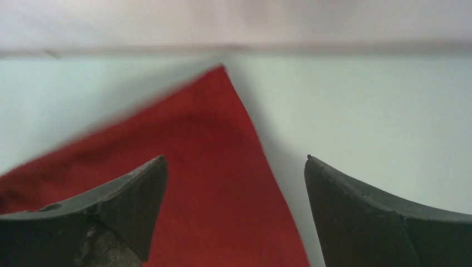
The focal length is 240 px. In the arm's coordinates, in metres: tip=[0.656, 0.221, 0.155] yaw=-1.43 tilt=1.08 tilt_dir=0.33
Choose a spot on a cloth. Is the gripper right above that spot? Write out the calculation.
Cloth: at (225, 226)
Where the gripper would land: (273, 165)
Error right in the picture ≈ -0.057 m
Error up in the picture ≈ -0.070 m
Picture right, in the arm's axes = (cos(yaw), sin(yaw)) = (cos(-1.43), sin(-1.43)) = (0.140, -0.990)
Picture up, in the arm's axes = (-sin(yaw), cos(yaw)) = (0.990, 0.140)
Move = error right * picture right + error up * picture up = -0.057 * (0.140, -0.990) + (-0.070) * (0.990, 0.140) = (-0.077, 0.047) m
Target = tip + move = (0.656, 0.221) + (-0.077, 0.047) = (0.579, 0.268) m
Length of the move = sqrt((-0.077)^2 + 0.047^2) = 0.090 m
Lined up (within 0.02 m)? 0.090 >= 0.02, so no
